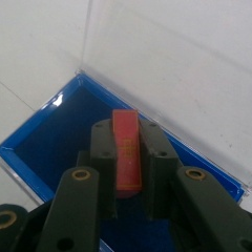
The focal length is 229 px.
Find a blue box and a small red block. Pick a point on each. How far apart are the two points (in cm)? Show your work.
Blue box: pixel (55, 126), depth ~ 15.4 cm
Small red block: pixel (128, 152), depth ~ 9.3 cm
Difference across the image ~ 4.4 cm
Depth difference = 15.4 - 9.3 = 6.1 cm
Total distance = sqrt(difference across the image**2 + depth difference**2) = sqrt(4.4**2 + 6.1**2) = 7.5 cm
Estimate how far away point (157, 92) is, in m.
0.179
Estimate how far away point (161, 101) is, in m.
0.176
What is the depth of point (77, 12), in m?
0.226
